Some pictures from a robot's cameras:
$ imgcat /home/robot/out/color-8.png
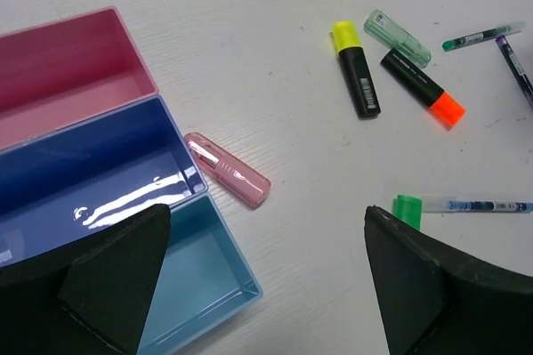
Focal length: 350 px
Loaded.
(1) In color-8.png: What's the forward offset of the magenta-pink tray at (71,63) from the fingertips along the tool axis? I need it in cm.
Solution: 15.3 cm
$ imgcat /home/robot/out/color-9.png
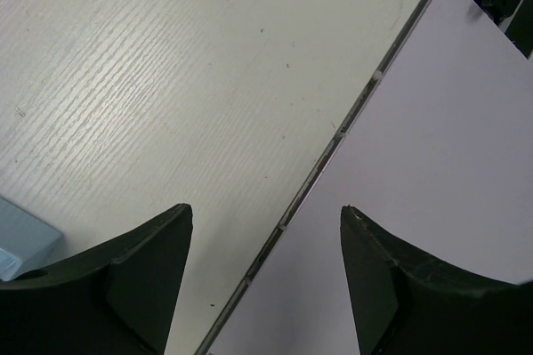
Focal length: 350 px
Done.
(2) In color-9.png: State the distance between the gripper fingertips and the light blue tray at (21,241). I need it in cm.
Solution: 15.1 cm
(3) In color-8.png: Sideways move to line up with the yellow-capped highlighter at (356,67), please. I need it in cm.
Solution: 8.4 cm right
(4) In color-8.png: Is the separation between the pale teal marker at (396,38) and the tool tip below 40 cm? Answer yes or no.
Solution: yes
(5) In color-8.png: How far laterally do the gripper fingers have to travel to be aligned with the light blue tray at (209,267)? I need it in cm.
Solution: 4.9 cm left
